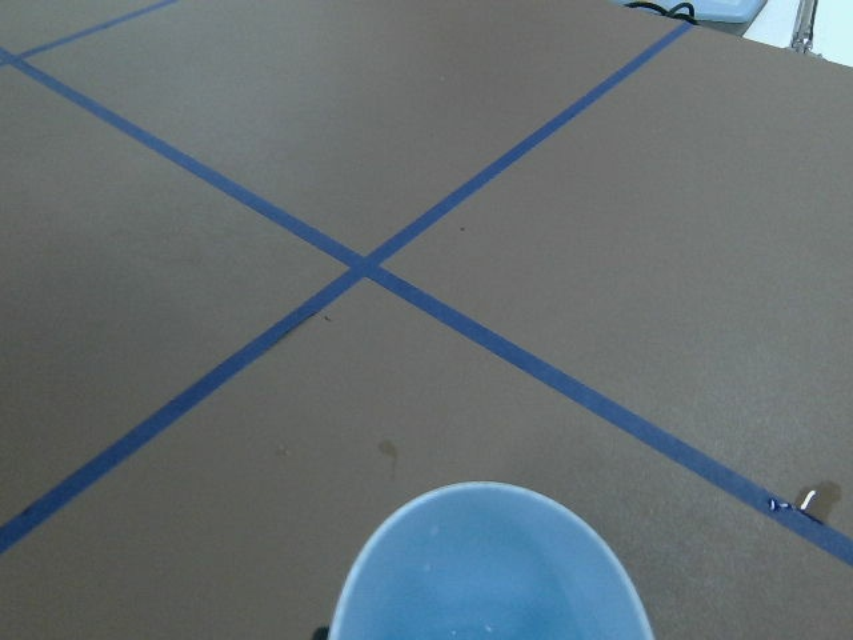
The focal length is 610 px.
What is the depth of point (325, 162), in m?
0.389
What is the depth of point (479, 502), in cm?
16.3
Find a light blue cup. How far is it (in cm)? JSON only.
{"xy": [484, 560], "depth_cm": 17.1}
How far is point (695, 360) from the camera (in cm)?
27.5
